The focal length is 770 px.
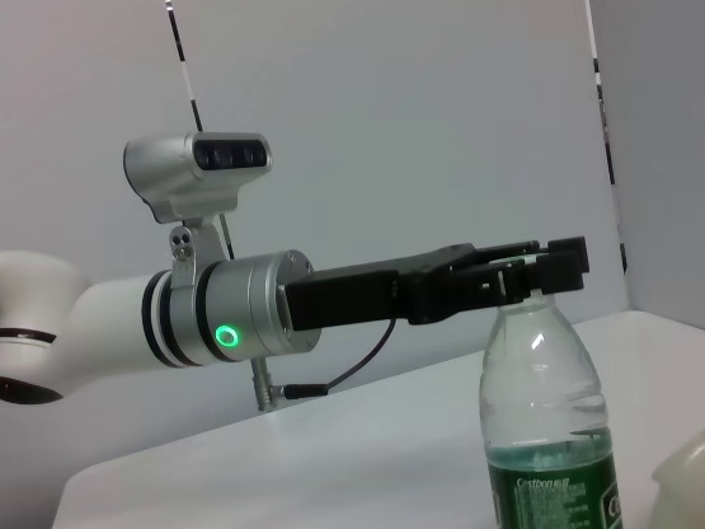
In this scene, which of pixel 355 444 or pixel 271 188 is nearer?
pixel 355 444

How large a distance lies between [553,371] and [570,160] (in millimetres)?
500

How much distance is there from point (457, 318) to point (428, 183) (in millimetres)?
145

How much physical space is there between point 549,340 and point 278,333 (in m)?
0.138

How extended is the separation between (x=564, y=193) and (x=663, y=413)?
0.960 ft

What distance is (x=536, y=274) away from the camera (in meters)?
0.341

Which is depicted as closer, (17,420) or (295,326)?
(295,326)

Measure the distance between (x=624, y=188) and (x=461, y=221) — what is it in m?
0.171

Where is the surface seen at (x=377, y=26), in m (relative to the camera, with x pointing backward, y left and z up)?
(-0.734, -0.024, 0.227)

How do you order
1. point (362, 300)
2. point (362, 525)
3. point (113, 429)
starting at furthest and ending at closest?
1. point (113, 429)
2. point (362, 525)
3. point (362, 300)

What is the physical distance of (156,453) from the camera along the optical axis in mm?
711

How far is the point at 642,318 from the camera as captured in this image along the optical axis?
0.783m

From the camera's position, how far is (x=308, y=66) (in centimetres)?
72.9

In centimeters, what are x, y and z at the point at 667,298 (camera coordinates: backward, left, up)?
(-76.3, -31.4, -3.4)

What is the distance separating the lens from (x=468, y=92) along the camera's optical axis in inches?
29.93

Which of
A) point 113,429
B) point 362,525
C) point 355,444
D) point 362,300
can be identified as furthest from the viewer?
point 113,429

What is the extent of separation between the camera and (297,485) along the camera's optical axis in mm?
586

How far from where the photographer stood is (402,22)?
0.737 meters

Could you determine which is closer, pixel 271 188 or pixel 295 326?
pixel 295 326

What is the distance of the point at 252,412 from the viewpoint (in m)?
0.768

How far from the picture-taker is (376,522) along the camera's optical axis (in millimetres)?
508

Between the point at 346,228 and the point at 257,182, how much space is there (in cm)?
9.7

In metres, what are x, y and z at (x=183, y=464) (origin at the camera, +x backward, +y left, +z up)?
(-0.673, 0.146, -0.173)
